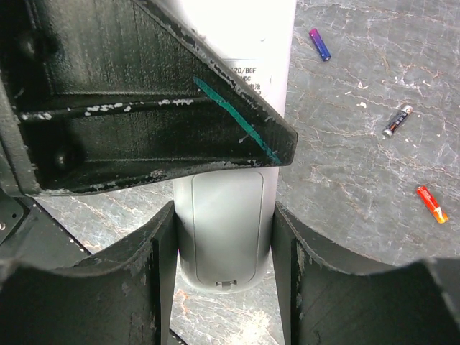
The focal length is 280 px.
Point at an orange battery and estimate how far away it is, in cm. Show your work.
Location: (428, 199)
Endpoints: (419, 187), (444, 222)
Span in the image = sqrt((444 - 419)**2 + (222 - 187)**2) = 43 px
True span ~ 4.3 cm
Distance = focal length * true span / span in the image = 280 * 4.3 / 43 = 28.0 cm
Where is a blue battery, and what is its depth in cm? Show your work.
Location: (321, 48)
Endpoints: (312, 30), (328, 60)
Span in the image = sqrt((328 - 312)**2 + (60 - 30)**2) = 34 px
True span ~ 4.4 cm
Distance = focal length * true span / span in the image = 280 * 4.4 / 34 = 36.2 cm
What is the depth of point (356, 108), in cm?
33.7
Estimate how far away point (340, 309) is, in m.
0.057
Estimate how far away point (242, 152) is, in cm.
9.4
